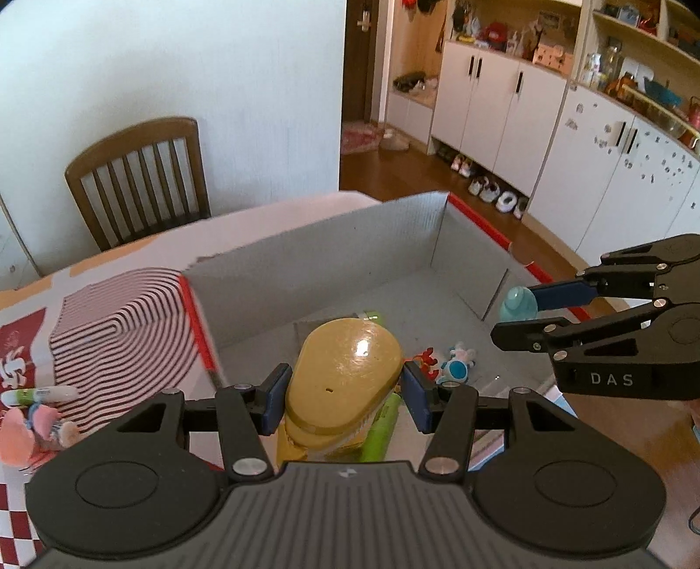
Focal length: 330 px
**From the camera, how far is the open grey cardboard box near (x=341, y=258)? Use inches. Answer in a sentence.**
The depth is 12.5 inches.

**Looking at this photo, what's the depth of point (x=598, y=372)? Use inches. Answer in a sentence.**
The camera is 3.9 inches from point (x=598, y=372).

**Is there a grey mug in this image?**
No.

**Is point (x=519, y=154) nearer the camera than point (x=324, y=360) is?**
No.

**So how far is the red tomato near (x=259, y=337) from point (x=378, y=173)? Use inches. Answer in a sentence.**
I can't answer that: there isn't a red tomato in the photo.

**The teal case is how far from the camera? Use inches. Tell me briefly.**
Around 7.3 inches.

